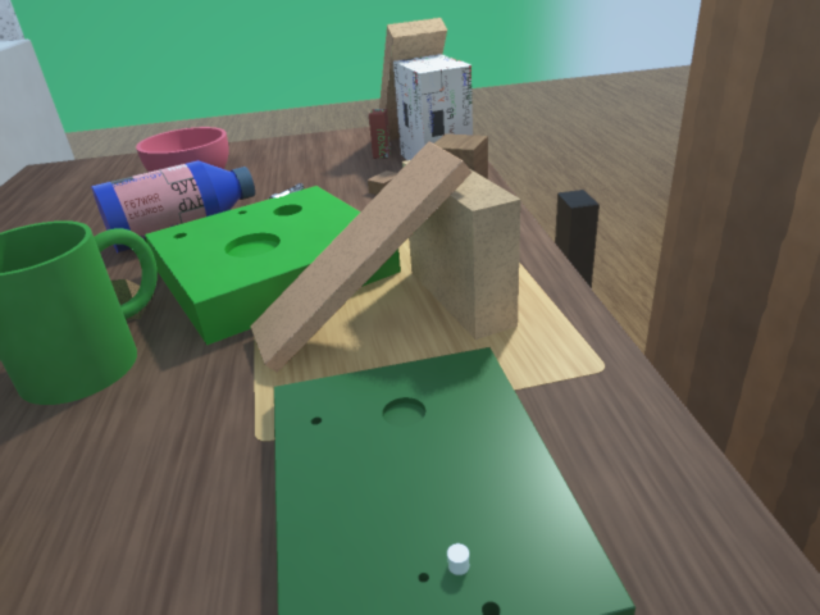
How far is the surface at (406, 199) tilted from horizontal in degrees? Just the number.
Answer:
36
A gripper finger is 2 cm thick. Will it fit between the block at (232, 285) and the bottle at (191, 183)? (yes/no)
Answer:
Yes.
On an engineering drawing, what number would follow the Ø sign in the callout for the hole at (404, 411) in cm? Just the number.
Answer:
2
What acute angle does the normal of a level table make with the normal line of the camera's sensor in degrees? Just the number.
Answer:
58
